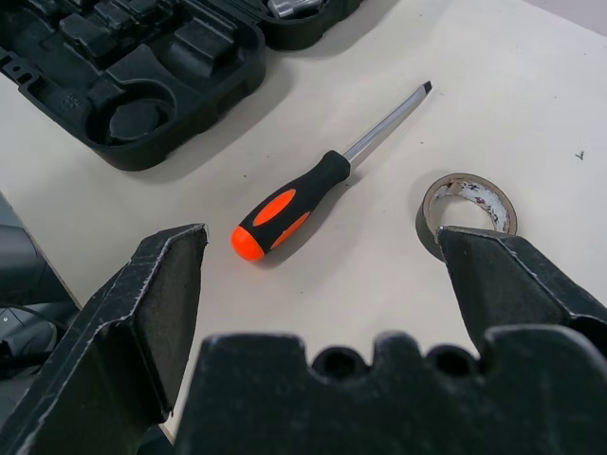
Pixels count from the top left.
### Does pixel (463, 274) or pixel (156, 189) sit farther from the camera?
Pixel (156, 189), I'd say.

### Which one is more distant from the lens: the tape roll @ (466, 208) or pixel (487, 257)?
The tape roll @ (466, 208).

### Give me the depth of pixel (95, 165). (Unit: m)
Its depth is about 0.249 metres.

